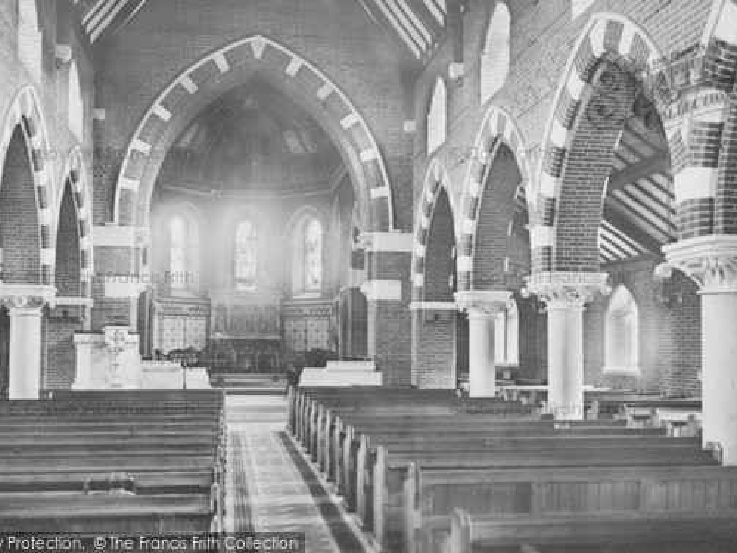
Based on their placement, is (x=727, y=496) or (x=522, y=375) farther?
(x=522, y=375)

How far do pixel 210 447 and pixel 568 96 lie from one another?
25.7ft

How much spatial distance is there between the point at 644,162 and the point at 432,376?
7557 millimetres

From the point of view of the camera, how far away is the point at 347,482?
10192mm

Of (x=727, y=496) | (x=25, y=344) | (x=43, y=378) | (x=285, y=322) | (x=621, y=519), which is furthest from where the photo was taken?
(x=285, y=322)

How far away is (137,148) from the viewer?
22.5m

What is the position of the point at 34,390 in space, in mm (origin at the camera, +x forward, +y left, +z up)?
(16340, 6097, -2073)

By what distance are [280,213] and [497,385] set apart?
13867mm

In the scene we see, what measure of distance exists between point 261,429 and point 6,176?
6928 millimetres

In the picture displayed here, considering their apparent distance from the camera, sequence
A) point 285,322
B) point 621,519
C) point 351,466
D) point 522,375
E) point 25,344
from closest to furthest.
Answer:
1. point 621,519
2. point 351,466
3. point 25,344
4. point 522,375
5. point 285,322

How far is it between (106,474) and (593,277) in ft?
29.8

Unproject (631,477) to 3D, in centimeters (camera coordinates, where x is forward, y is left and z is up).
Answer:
(674, -195, -149)

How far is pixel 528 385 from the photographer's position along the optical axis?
24.8 meters

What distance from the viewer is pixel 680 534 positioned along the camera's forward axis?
4.76m

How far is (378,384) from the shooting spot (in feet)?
73.2

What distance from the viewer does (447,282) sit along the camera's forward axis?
22555mm

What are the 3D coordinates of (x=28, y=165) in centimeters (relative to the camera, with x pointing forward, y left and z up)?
(1643, 624, 203)

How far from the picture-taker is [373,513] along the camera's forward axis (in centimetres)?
881

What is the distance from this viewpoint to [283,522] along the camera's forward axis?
931 cm

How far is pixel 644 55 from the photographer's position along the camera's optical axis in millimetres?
10810

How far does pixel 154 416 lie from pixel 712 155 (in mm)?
6838

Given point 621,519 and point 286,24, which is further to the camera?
point 286,24
